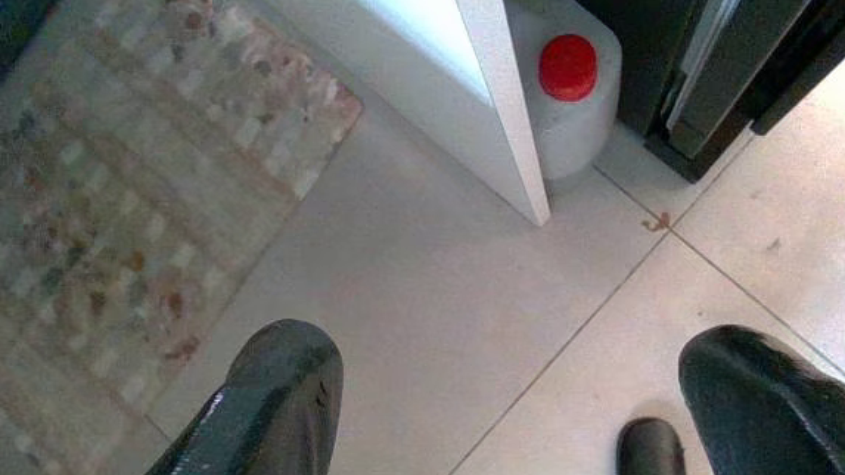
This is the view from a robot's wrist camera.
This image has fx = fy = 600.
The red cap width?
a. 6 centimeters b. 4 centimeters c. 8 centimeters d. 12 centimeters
b
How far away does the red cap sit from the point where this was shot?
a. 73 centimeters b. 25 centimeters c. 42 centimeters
c
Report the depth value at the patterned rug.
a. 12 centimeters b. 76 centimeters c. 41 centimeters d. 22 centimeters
b
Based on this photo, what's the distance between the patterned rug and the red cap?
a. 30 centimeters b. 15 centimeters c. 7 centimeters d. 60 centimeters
d
